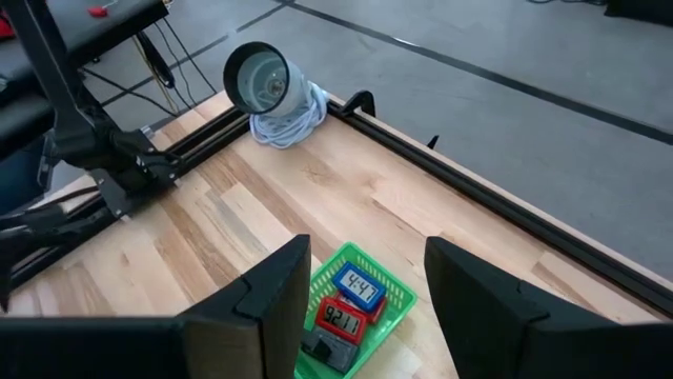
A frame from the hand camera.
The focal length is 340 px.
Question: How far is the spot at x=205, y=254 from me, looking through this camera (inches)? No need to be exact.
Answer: 21 in

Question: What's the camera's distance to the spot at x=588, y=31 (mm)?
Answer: 2237 mm

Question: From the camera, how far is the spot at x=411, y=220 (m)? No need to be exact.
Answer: 0.51 m

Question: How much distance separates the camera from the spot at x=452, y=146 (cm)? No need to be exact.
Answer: 179 cm

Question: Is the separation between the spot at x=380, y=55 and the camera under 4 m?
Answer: Yes

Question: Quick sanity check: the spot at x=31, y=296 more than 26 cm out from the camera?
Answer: Yes

